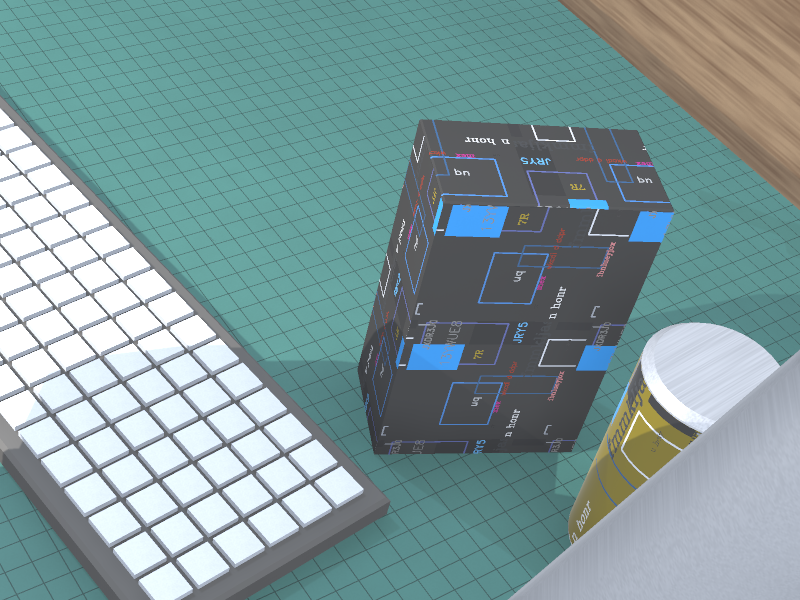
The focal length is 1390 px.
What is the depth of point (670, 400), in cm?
56.3
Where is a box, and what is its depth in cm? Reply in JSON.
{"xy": [507, 285], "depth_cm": 60.1}
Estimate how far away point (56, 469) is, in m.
0.608
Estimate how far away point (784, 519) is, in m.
0.292
